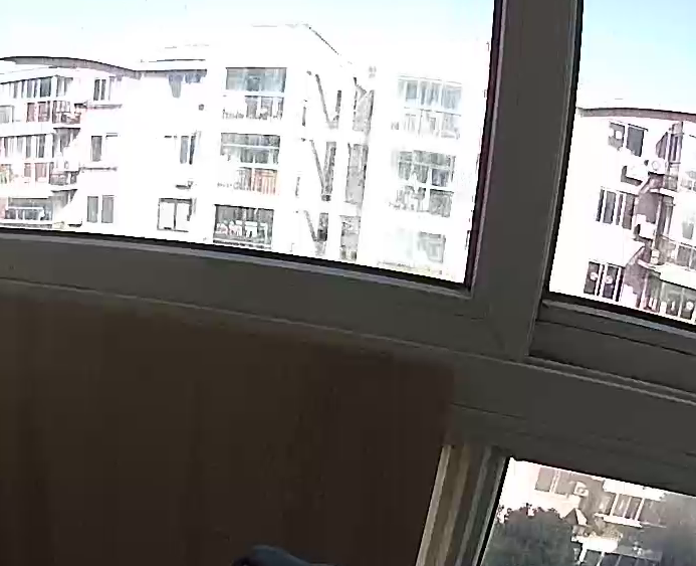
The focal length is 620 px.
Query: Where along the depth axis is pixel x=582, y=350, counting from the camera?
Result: Around 19.7 in
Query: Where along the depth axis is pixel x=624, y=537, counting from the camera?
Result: Around 21.2 in
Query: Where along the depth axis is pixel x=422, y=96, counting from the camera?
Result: Around 21.2 in
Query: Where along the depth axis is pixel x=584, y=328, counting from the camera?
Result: Around 19.7 in
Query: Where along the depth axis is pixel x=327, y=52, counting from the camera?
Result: Around 21.8 in
